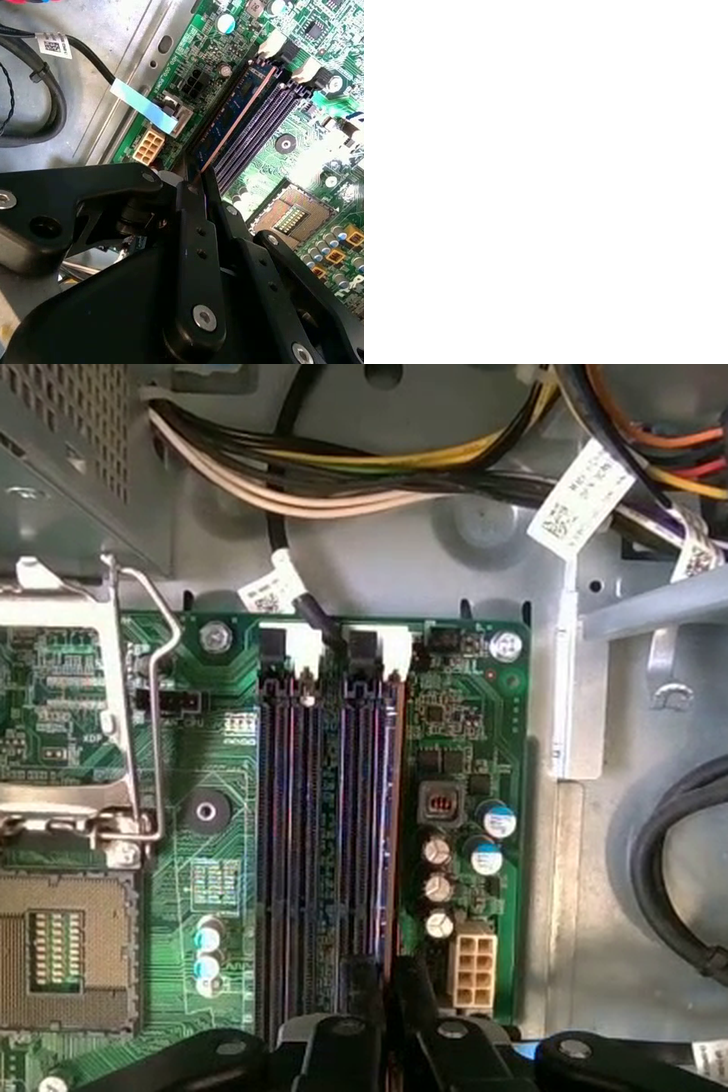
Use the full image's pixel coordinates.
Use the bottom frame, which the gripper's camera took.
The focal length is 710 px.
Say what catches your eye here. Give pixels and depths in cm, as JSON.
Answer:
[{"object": "motherboard", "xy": [470, 704], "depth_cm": 18.1}, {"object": "processor socket", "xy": [49, 949], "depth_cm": 17.5}]

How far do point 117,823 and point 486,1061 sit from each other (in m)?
0.11

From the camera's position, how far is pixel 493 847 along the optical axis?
175 millimetres

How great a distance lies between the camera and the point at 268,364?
18.4cm

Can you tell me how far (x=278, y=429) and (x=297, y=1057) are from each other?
147mm

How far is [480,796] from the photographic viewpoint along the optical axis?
0.592ft

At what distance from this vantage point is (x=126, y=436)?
0.14 metres

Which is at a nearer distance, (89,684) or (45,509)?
(45,509)

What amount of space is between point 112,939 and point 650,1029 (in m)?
0.15

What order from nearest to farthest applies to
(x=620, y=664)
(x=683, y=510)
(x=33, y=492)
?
1. (x=33, y=492)
2. (x=683, y=510)
3. (x=620, y=664)

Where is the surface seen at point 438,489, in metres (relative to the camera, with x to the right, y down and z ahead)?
(0.018, -0.059, 0.178)

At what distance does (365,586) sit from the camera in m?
0.19

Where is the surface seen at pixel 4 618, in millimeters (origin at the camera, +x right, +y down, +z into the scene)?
(-78, -24, 151)

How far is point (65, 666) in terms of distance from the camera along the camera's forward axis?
17.3 centimetres

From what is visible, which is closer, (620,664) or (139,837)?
(139,837)

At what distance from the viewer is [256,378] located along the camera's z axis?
184 millimetres

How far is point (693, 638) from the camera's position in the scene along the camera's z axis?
19.7 cm

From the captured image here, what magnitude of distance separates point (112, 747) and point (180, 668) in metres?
0.03
